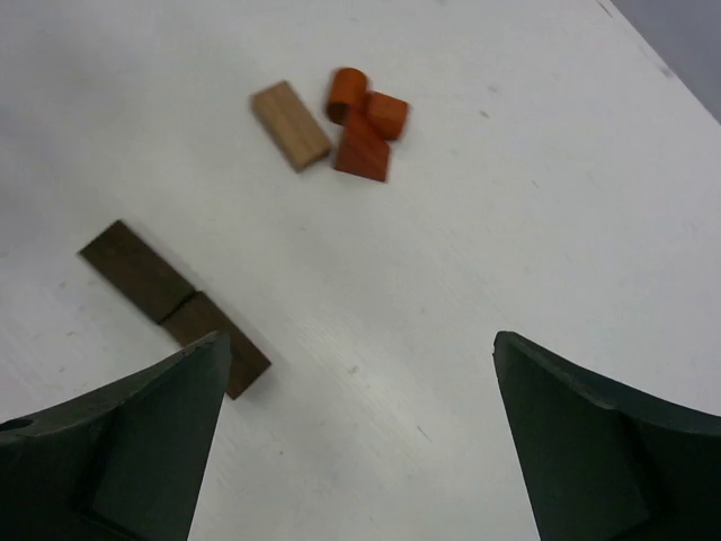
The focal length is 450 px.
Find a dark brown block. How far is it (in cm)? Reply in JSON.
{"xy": [126, 262], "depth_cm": 23.5}
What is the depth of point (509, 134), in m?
0.364
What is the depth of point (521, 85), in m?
0.378
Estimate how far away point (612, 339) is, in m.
0.351
